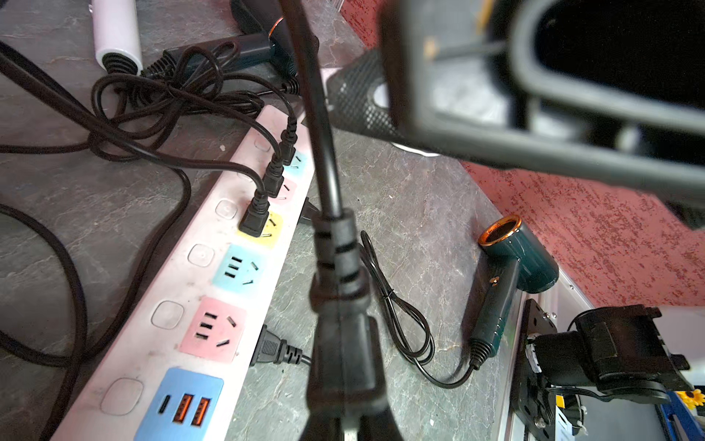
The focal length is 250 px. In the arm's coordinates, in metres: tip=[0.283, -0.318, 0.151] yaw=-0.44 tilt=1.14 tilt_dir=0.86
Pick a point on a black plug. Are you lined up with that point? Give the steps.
Black plug: pixel (273, 351)
Where the gripper would land, going straight down: (262, 379)
Offset right in the picture ≈ 0.000 m
Offset up in the picture ≈ 0.017 m
Picture right, in the arm's axes = (cos(yaw), sin(yaw)) = (cos(-0.44), sin(-0.44)) = (0.905, -0.426)
Picture up, in the arm's axes = (-sin(yaw), cos(yaw)) = (0.426, 0.905)
Move = offset right × picture right + offset up × picture up = 0.000 × (0.905, -0.426) + 0.017 × (0.426, 0.905) = (0.007, 0.015) m
Goal = tip + move = (0.283, -0.318) + (0.007, 0.015) = (0.290, -0.303) m
Distance to move = √(0.007² + 0.015²) = 0.017 m
Lined up (within 0.02 m)? 0.017 < 0.02, so yes
